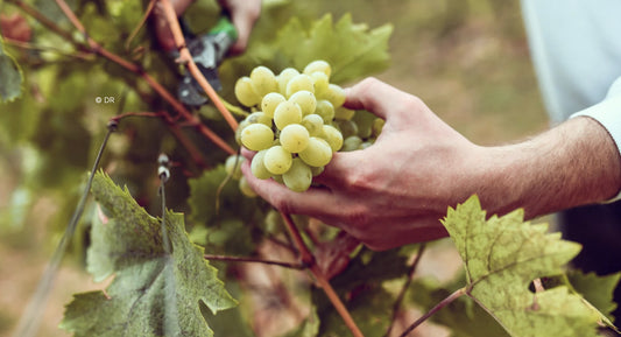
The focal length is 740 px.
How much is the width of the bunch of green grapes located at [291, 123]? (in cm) approximately 9 centimeters
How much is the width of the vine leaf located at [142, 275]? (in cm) approximately 11 centimeters
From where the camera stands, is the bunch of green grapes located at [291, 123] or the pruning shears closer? the bunch of green grapes
